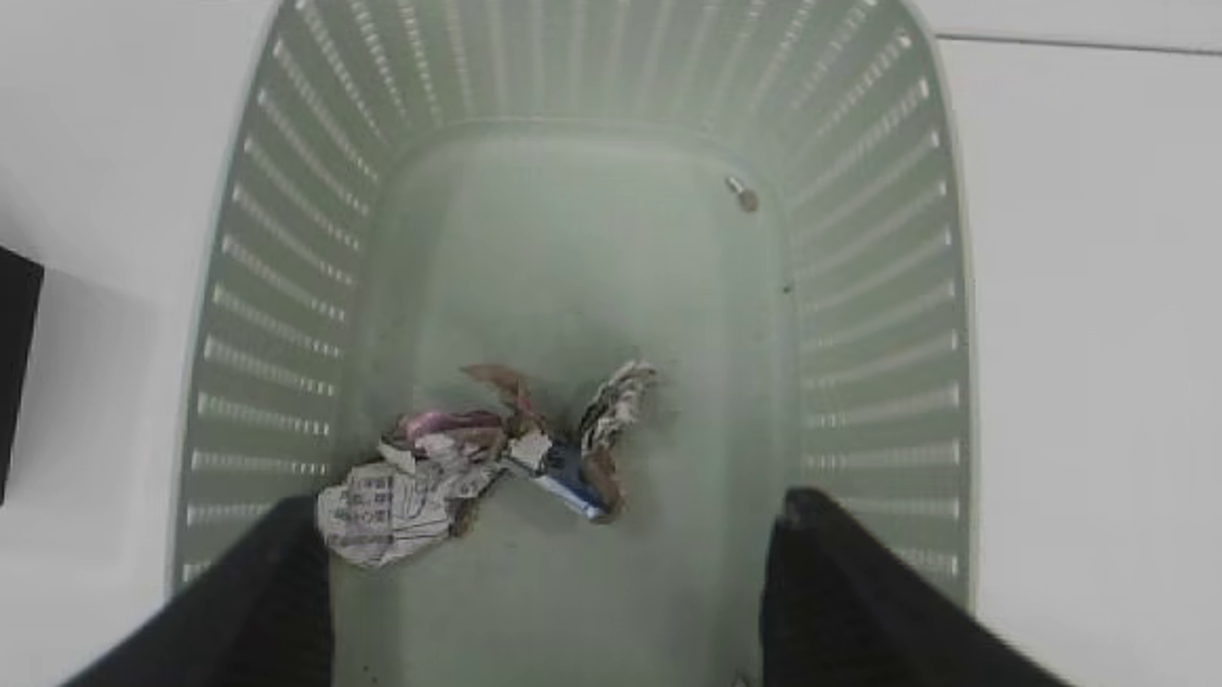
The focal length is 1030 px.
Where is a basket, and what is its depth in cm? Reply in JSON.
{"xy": [489, 154], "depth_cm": 31.1}
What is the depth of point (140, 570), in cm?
28.9
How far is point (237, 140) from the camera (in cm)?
21.9
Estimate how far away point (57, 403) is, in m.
0.298
